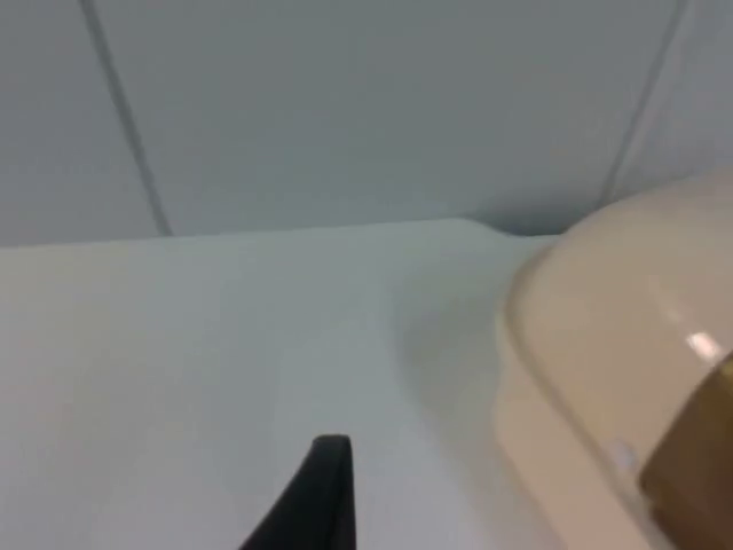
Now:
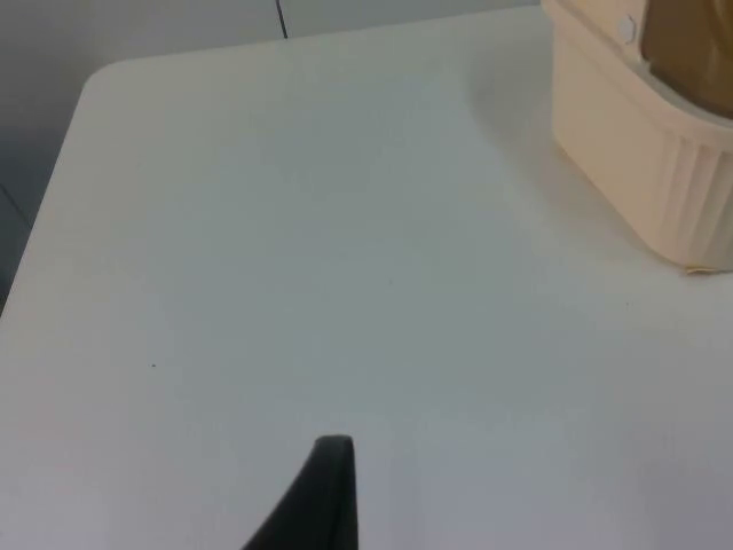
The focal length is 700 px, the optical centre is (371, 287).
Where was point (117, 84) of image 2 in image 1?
out of view
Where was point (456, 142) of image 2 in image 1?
[382, 434]
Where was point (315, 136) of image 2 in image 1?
[205, 413]
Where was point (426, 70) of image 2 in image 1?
[342, 307]
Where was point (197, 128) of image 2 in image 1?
[46, 389]
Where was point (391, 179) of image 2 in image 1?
hidden
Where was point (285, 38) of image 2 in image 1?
[165, 235]
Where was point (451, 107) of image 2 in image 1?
[374, 372]
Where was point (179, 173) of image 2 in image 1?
[18, 473]
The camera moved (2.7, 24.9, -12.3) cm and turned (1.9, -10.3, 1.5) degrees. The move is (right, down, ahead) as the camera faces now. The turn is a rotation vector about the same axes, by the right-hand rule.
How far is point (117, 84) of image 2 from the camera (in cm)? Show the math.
In image 1: out of view, so can't triangulate
Estimated depth: about 73.9 cm
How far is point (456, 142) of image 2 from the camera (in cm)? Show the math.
In image 1: (382, 434)
Lens distortion: small
Without the rotation = (382, 434) rotated by (-1.9, 10.3, -1.5) degrees = (514, 460)
Parallax in y = 460 - 142 = 318 px
Pixels from centre = 460 - 287 = 173 px
Depth = (focal length * move down - pixels from centre * move ahead) / parallax = (700 * 24.9 - 173 * (-12.3)) / 318 = (17430 - (-2127.9)) / 318 = 19557.9 / 318 = 61.5 cm
